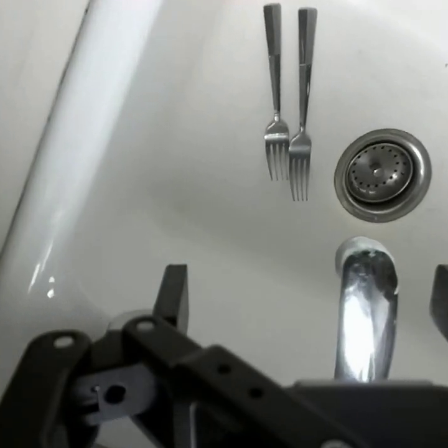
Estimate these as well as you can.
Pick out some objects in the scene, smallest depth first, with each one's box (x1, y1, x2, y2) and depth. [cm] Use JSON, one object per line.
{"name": "silver fork", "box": [263, 4, 289, 180], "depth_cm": 52.3}
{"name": "silver fork", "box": [288, 8, 317, 201], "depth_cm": 53.0}
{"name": "metal sink strainer", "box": [335, 129, 431, 222], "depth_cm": 54.8}

